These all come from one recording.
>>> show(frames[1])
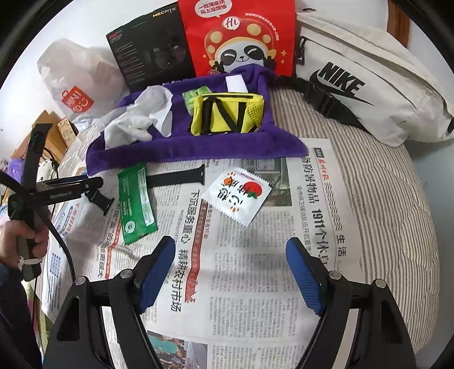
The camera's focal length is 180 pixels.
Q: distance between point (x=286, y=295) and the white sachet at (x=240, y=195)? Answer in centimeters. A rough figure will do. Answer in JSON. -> {"value_cm": 12}
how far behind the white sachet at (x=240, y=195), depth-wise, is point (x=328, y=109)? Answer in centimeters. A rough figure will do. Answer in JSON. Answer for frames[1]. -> {"value_cm": 5}
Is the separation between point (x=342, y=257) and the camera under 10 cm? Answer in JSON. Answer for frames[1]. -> {"value": false}
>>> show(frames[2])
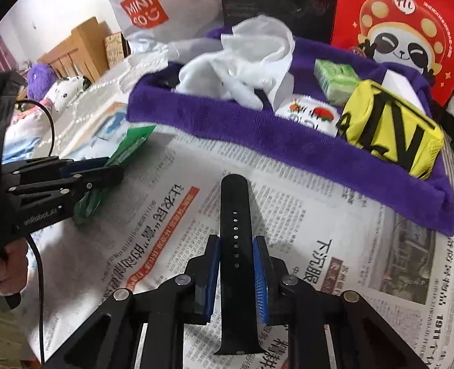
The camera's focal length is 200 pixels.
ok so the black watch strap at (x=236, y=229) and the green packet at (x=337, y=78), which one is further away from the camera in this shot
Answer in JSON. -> {"value": "green packet"}
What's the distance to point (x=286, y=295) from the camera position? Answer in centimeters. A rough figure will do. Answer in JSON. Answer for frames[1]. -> {"value_cm": 14}
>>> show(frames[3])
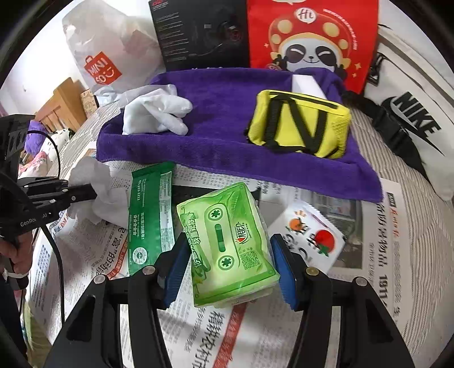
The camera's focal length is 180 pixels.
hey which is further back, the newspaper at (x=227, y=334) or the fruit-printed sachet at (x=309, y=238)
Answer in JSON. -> {"value": "fruit-printed sachet"}
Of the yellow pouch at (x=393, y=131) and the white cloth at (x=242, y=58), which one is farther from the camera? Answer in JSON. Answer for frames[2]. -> {"value": "white cloth"}
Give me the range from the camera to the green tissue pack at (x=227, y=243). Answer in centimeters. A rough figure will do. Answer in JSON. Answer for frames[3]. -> {"value_cm": 10}
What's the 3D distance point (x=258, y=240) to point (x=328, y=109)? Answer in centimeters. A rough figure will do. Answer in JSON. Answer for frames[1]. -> {"value_cm": 26}
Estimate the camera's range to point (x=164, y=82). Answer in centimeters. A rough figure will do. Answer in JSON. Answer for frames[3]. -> {"value_cm": 29}
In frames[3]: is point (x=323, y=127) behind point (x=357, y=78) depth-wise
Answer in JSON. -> {"value": false}
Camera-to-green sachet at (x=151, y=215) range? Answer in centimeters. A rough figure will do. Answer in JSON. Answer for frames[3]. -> {"value_cm": 16}
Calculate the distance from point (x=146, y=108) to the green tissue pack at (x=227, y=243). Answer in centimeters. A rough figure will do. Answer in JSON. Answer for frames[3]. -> {"value_cm": 19}
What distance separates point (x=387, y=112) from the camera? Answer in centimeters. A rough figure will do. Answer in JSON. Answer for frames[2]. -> {"value_cm": 13}
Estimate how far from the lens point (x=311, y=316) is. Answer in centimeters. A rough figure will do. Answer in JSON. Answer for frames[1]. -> {"value_cm": 12}
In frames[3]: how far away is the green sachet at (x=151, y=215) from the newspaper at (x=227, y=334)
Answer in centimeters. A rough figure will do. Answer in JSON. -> {"value_cm": 13}
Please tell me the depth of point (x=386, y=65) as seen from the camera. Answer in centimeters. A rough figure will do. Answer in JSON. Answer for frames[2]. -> {"value_cm": 19}
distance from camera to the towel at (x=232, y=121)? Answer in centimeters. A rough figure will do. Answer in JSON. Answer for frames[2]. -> {"value_cm": 17}
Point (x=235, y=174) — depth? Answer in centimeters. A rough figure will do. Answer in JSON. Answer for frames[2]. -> {"value_cm": 16}
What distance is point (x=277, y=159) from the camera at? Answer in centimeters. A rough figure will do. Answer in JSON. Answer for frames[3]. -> {"value_cm": 15}
